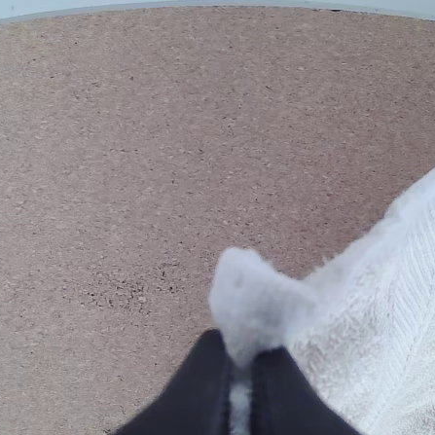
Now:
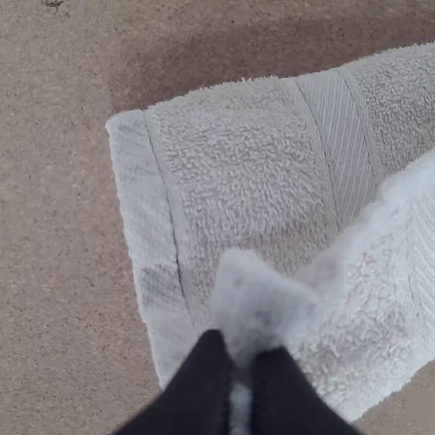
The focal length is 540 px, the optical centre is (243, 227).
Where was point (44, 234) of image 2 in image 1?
out of view
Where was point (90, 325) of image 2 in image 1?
out of view
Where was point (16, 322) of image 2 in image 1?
out of view
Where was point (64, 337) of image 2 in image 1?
out of view
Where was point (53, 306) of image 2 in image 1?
out of view
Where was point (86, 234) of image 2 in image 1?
out of view
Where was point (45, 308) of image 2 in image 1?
out of view
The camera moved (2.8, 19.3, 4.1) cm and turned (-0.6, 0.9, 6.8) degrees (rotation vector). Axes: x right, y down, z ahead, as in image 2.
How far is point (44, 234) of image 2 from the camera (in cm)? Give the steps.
Same point in image 1: out of view, so can't triangulate
Depth by eye: about 19.3 cm
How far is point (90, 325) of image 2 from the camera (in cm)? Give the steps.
Same point in image 1: out of view, so can't triangulate
Depth by eye: about 19.9 cm
